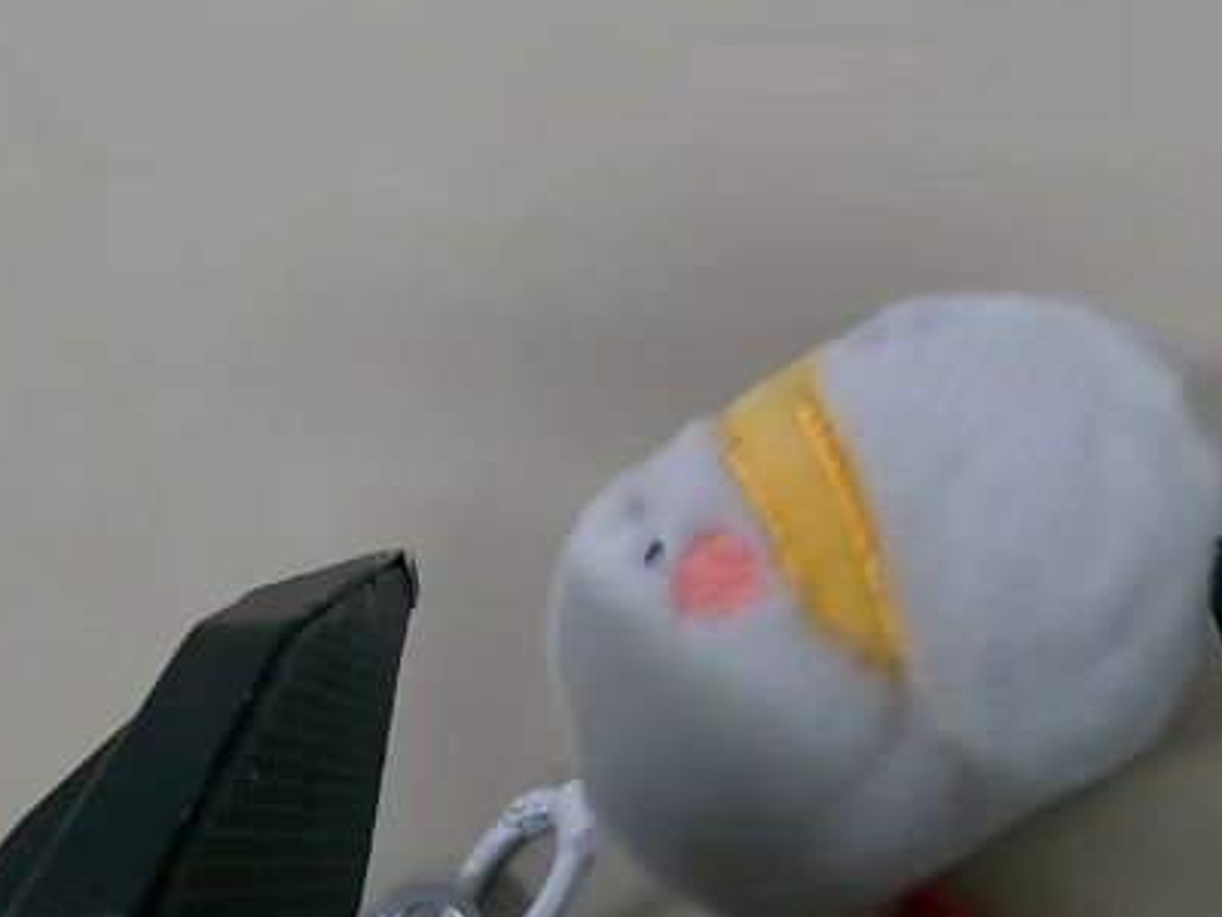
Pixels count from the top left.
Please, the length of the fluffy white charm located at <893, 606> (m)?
About 0.060 meters.
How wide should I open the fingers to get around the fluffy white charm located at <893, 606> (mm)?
I'd put it at 41 millimeters.
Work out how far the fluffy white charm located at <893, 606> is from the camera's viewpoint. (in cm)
The depth is 9.4 centimeters.
